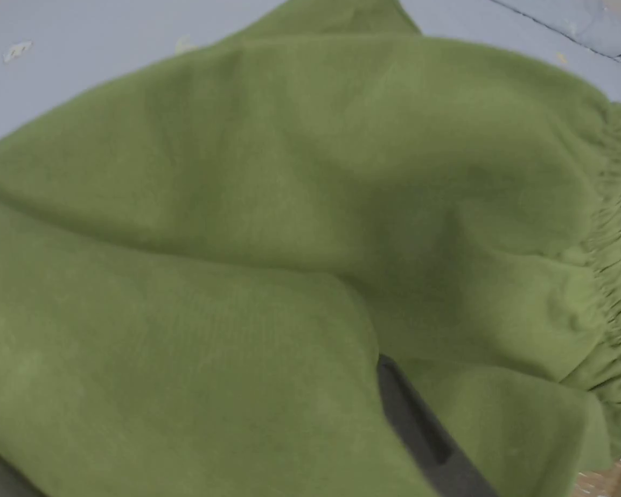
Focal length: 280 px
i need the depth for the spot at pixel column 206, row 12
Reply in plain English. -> It's roughly 20 cm from the lens.
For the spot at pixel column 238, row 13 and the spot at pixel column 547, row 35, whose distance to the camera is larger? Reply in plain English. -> Looks like the spot at pixel column 547, row 35.
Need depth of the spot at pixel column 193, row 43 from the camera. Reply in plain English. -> Its depth is about 19 cm.
